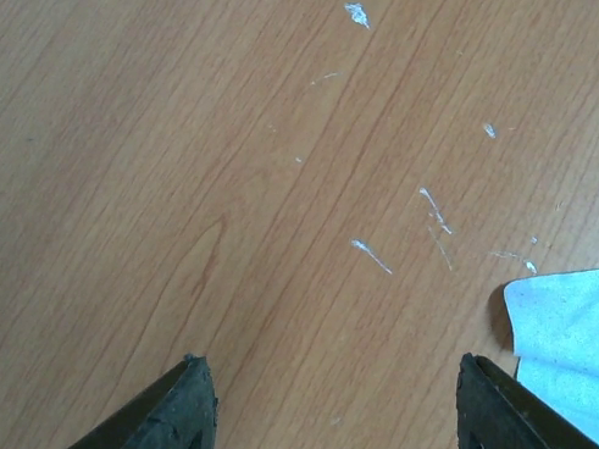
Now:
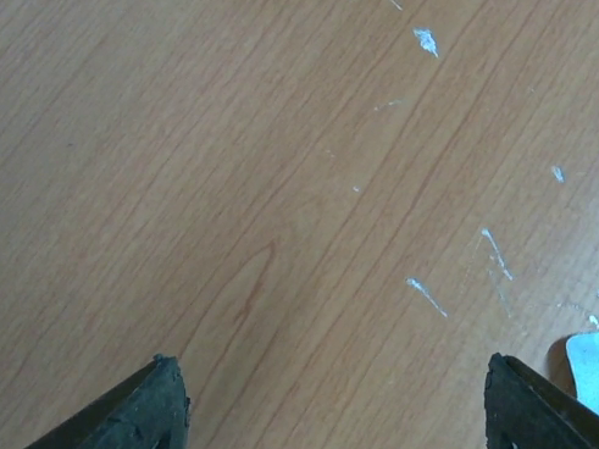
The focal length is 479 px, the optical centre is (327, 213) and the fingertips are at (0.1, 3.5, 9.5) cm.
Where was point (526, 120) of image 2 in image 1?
[457, 81]
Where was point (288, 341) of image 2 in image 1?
[244, 307]
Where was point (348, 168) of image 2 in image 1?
[290, 141]
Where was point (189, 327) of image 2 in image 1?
[151, 301]
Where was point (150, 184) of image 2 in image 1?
[106, 170]
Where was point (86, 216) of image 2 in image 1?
[48, 205]
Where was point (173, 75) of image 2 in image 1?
[121, 66]
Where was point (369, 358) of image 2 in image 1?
[320, 317]
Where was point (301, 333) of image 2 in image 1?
[256, 299]
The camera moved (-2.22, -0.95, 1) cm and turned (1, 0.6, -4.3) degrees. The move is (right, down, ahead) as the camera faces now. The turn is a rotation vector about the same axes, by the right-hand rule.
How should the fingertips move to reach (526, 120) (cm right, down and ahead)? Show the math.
Same point in image 1: (457, 81)
Lens distortion: small
Corrected for the turn = (457, 81) rotated by (-1, -0.6, 4.3) degrees = (460, 100)
Shift in x = 460 - 526 = -66 px
Pixels from centre = 460 - 327 = 133 px
Depth = (focal length · move right - pixels from centre · move ahead) / shift = (479 · (-2.22) - 133 · 1) / (-66) = (-1063.38 - 133) / (-66) = -1196.38 / (-66) = 18.1 cm
Right of the camera = (x - centre x) · depth / focal length = (526 - 327) · 18.1 / 479 = 7.5 cm
Down from the camera = (y - centre y) · depth / focal length = (120 - 213) · 18.1 / 479 = -3.5 cm
Offset = (right, down, depth) - fingertips = (7.5, -3.5, 18.1) - (0.1, 3.5, 9.5) = (7.4, -7.0, 8.6) cm
If I closed now, would that point be between the fingertips? no
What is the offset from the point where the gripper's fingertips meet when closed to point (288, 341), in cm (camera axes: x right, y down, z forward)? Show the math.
Same point in image 1: (244, 307)
Lens distortion: small
Corrected for the turn = (244, 307) rotated by (-1, -0.6, 4.3) degrees = (231, 309)
Shift in x = 231 - 288 = -57 px
Pixels from centre = 231 - 327 = -96 px
Depth = (focal length · move right - pixels from centre · move ahead) / shift = (479 · (-2.22) - (-96) · 1) / (-57) = (-1063.38 - (-96)) / (-57) = -967.38 / (-57) = 17.0 cm
Right of the camera = (x - centre x) · depth / focal length = (288 - 327) · 17.0 / 479 = -1.4 cm
Down from the camera = (y - centre y) · depth / focal length = (341 - 213) · 17.0 / 479 = 4.5 cm
Offset = (right, down, depth) - fingertips = (-1.4, 4.5, 17.0) - (0.1, 3.5, 9.5) = (-1.5, 1.0, 7.5) cm
If I closed now, would that point be between the fingertips? no
